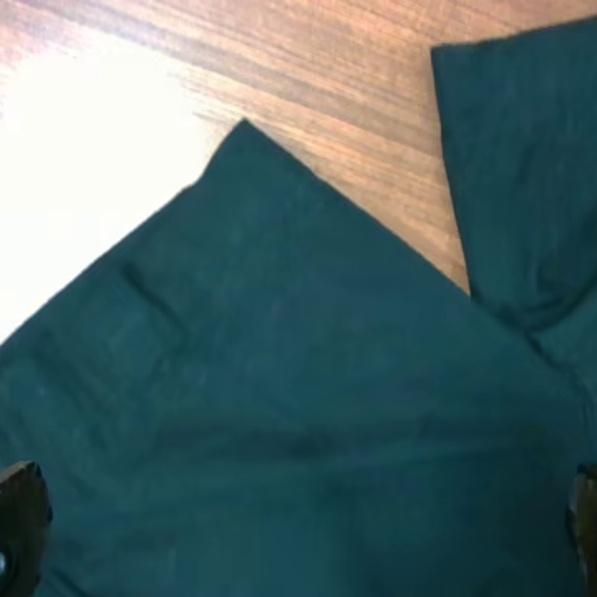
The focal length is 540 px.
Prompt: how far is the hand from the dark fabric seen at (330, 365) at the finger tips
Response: About 21 centimeters straight-line.

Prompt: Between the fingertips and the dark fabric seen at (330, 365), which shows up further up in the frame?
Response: The dark fabric seen at (330, 365) is further up in the frame.

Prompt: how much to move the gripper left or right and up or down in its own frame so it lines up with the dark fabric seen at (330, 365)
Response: Move the gripper 1 centimeter to the right and 9 centimeters down.

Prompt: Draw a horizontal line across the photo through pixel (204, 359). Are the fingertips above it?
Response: No.

